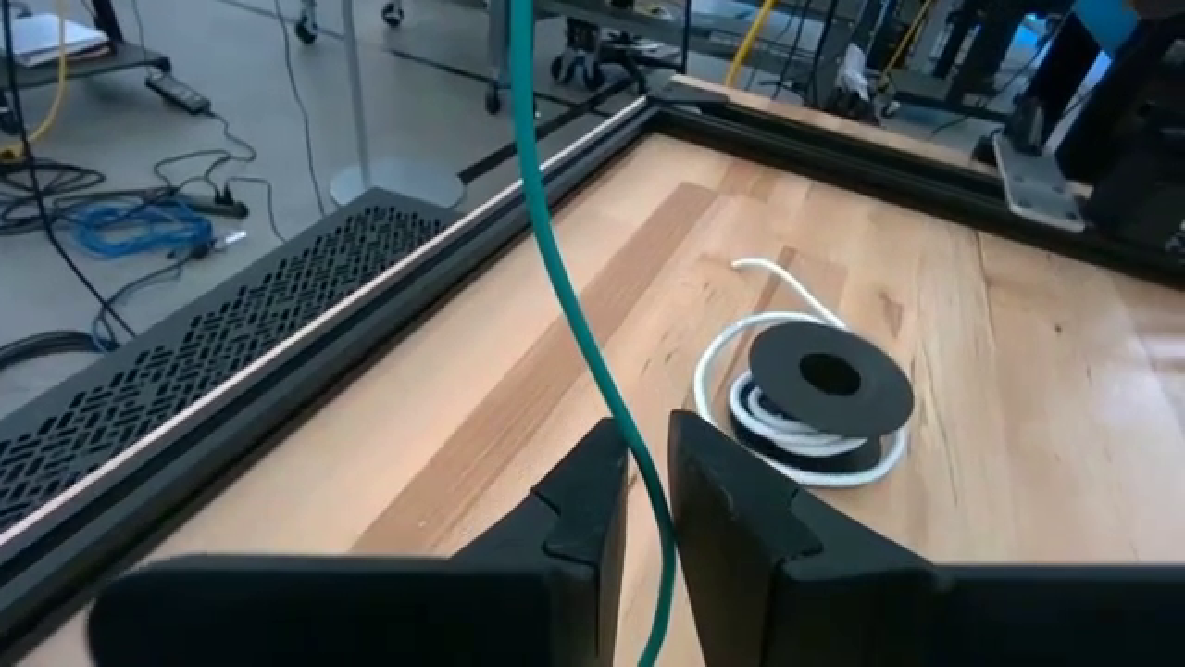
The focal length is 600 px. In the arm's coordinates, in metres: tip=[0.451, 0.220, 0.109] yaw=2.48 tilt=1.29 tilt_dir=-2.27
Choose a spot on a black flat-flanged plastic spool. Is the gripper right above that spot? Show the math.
Black flat-flanged plastic spool: pixel (834, 382)
Spot straight below the gripper: below the image
Gap right in the image: about 0.100 m
Gap up in the image: about 0.119 m
Image right, in the arm's axes = (cos(yaw), sin(yaw)) = (cos(2.48), sin(2.48)) = (-0.789, 0.614)
Image up, in the arm's axes = (-sin(yaw), cos(yaw)) = (-0.614, -0.789)
Move = gap right * image right + gap up * image up = 0.100 * (-0.789, 0.614) + 0.119 * (-0.614, -0.789) = (-0.152, -0.032) m
New position = tip + move = (0.451, 0.220) + (-0.152, -0.032) = (0.299, 0.188) m
Length of the move = sqrt((-0.152)^2 + (-0.032)^2) = 0.155 m
Lined up (within 0.02 m)? 0.155 >= 0.02, so no
